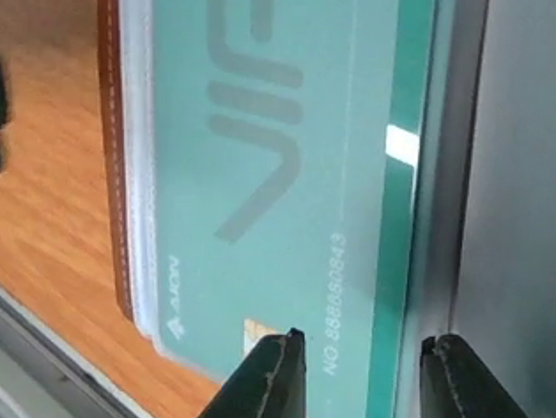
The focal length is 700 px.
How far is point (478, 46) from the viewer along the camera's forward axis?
92mm

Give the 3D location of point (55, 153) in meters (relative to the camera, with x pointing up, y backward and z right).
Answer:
(0.014, -0.182, -0.055)

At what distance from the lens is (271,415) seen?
0.249 feet

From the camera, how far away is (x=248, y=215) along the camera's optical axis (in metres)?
0.12

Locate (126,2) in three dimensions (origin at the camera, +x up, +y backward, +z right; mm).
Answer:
(37, -125, -27)

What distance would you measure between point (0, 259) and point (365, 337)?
138 mm

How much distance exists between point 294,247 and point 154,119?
0.04 meters

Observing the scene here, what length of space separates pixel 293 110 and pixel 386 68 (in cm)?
1.9

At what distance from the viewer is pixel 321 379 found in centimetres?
12.5

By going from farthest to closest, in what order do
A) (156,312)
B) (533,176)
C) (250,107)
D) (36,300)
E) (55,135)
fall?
(36,300) > (55,135) > (156,312) > (250,107) > (533,176)

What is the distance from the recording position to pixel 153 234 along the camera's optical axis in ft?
0.47

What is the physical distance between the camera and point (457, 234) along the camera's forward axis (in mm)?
104

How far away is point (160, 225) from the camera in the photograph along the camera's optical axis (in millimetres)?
140

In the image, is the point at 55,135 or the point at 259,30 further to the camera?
the point at 55,135

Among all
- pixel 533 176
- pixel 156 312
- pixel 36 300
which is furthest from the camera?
pixel 36 300

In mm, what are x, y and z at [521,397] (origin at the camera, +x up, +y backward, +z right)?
(-28, -105, 37)

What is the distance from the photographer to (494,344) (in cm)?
10.5

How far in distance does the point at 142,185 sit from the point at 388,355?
0.06 m

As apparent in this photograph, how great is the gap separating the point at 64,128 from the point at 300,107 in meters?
0.09

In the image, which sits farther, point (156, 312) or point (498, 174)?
point (156, 312)

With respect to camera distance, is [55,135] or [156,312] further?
[55,135]

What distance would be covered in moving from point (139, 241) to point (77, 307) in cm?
5.8

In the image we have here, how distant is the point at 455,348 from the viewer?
85 millimetres
